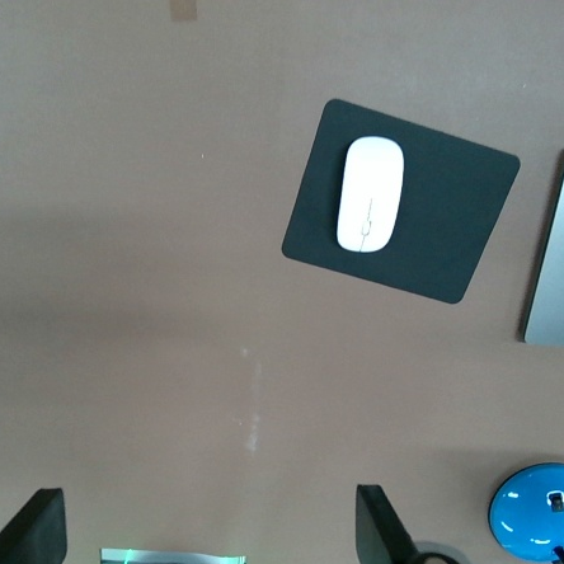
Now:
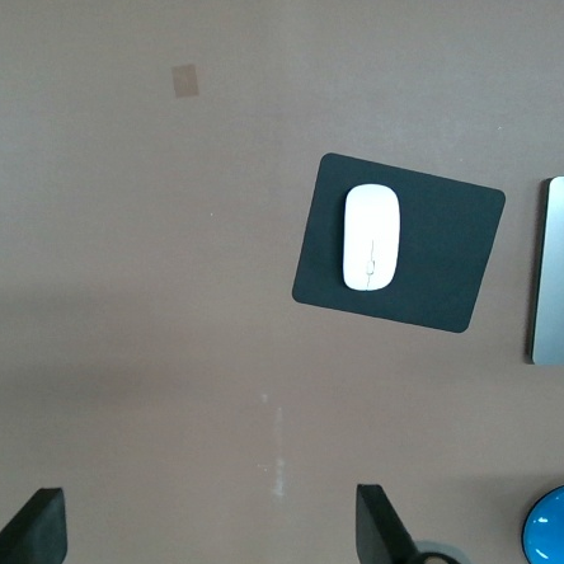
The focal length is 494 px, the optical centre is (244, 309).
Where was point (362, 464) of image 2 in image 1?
[338, 427]
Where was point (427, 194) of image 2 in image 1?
[436, 154]
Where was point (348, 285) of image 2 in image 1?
[341, 244]
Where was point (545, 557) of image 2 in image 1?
[510, 529]
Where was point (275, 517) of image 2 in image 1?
[246, 470]
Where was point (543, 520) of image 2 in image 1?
[512, 495]
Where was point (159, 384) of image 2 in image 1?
[137, 329]
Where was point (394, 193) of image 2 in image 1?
[400, 149]
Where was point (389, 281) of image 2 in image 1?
[384, 243]
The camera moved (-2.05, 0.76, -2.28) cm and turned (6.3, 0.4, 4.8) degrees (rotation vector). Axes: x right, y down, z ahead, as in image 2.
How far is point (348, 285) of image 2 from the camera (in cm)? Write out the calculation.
Match in image 1: (341, 244)
Lens distortion: small
Corrected for the turn = (341, 244) rotated by (-6.3, -0.4, -4.8) degrees = (333, 291)
Parallax in x = 333 - 348 = -15 px
Pixels from centre = 333 - 244 = 89 px
Depth = (focal length * move right - pixels from centre * move ahead) / parallax = (494 * (-2.05) - 89 * (-2.28)) / (-15) = (-1012.7 - (-202.92)) / (-15) = -809.78 / (-15) = 54.0 cm
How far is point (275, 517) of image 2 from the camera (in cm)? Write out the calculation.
Match in image 1: (246, 470)
Lens distortion: small
Corrected for the turn = (246, 470) rotated by (-6.3, -0.4, -4.8) degrees = (259, 532)
Parallax in x = 259 - 275 = -16 px
Pixels from centre = 259 - 244 = 15 px
Depth = (focal length * move right - pixels from centre * move ahead) / parallax = (494 * (-2.05) - 15 * (-2.28)) / (-16) = (-1012.7 - (-34.2)) / (-16) = -978.5 / (-16) = 61.2 cm
